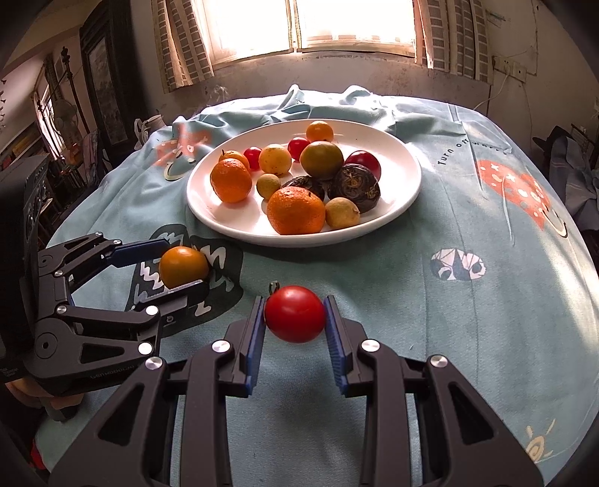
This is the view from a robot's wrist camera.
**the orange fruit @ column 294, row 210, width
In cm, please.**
4.2 cm

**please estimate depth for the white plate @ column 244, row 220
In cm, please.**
21.1 cm

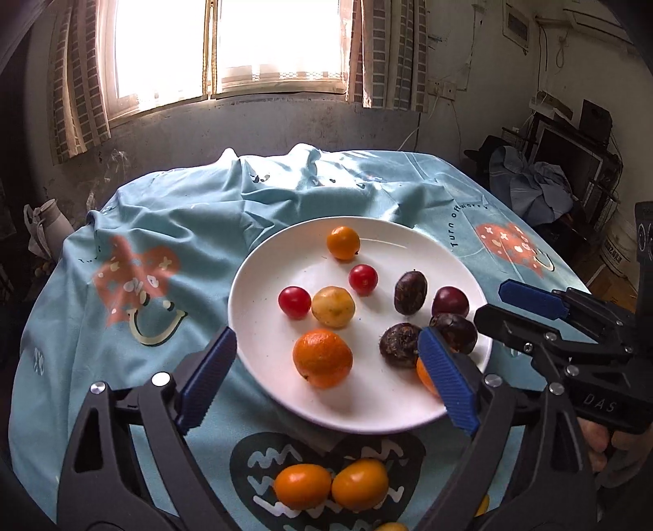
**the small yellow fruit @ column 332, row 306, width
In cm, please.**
3.8 cm

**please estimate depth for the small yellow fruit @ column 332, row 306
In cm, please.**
21.4 cm

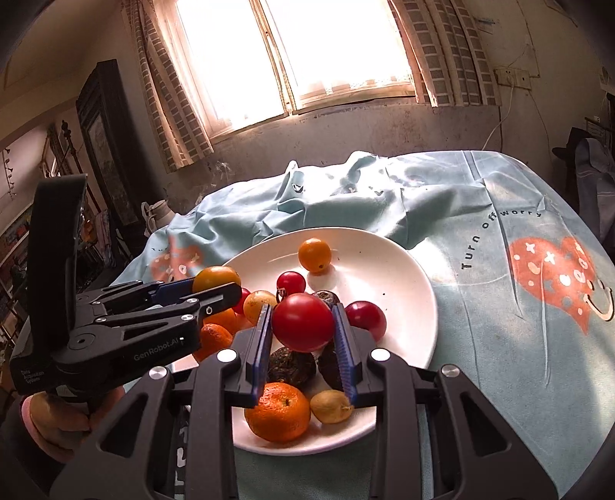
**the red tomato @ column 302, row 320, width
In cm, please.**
2.9 cm

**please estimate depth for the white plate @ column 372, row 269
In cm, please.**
24.6 cm

